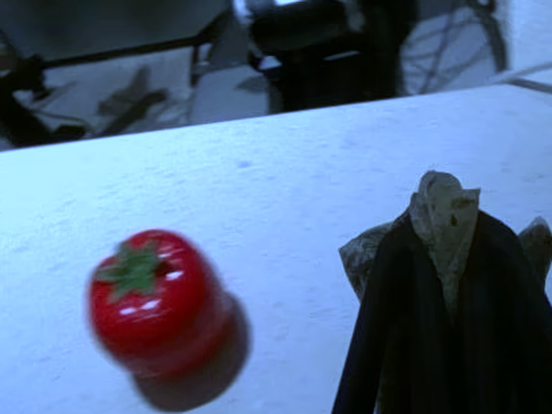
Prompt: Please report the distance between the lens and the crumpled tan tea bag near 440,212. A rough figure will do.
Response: about 0.12 m

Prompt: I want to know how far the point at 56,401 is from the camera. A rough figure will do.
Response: about 0.51 m

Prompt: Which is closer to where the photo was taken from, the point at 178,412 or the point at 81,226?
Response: the point at 178,412

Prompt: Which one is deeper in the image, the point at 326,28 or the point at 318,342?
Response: the point at 326,28

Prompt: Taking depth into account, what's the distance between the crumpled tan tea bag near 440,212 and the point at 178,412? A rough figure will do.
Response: about 0.38 m

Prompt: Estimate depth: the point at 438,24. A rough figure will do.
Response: about 1.46 m

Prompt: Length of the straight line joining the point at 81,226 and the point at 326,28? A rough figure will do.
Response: about 0.79 m

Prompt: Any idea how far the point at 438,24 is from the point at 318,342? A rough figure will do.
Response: about 1.10 m

